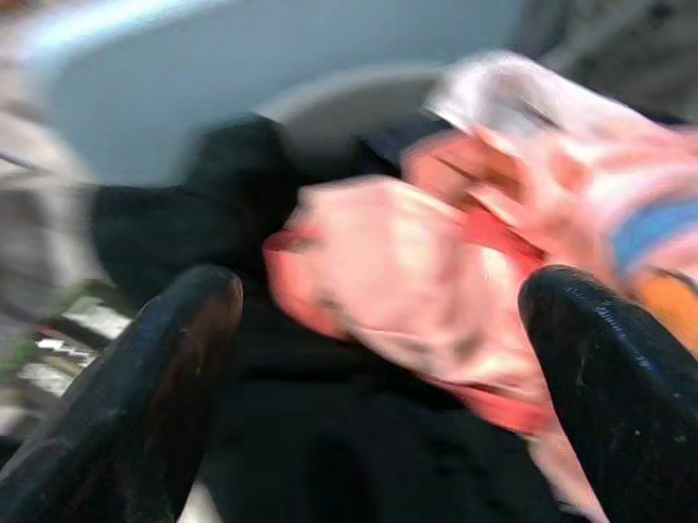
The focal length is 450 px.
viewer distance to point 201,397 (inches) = 2.9
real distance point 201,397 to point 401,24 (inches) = 12.0
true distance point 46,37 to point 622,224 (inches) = 11.1
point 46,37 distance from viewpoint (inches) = 8.5
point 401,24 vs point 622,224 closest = point 622,224
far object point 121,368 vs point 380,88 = point 380,88
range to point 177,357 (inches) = 2.7
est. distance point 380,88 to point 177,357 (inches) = 10.5
